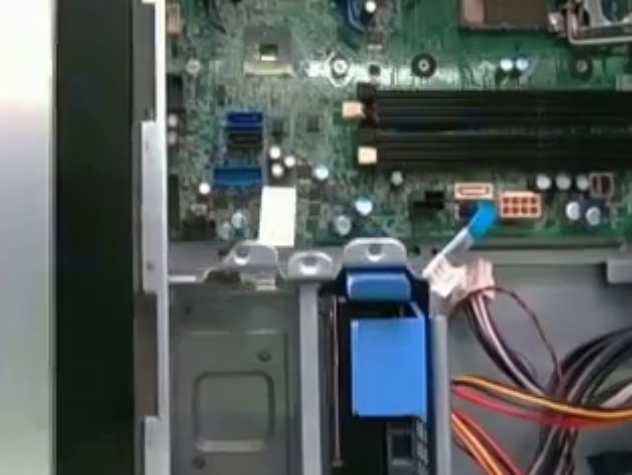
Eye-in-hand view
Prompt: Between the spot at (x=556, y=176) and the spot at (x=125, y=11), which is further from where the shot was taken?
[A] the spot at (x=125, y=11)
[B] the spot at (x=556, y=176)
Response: B

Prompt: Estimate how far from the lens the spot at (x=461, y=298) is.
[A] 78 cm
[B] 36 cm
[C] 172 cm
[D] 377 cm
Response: B

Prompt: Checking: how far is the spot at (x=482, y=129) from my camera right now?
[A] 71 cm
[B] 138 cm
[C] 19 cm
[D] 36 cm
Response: D

